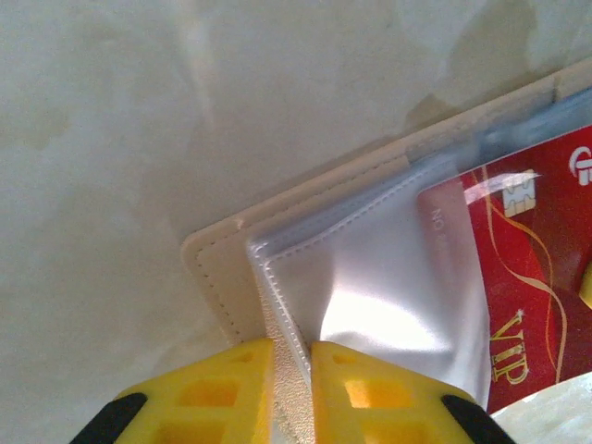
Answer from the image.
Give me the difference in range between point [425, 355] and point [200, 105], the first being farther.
2.9 centimetres.
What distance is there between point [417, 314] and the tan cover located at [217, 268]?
5.5 centimetres.
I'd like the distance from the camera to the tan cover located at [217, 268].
8.8 centimetres.
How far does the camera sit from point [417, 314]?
9.8 centimetres.
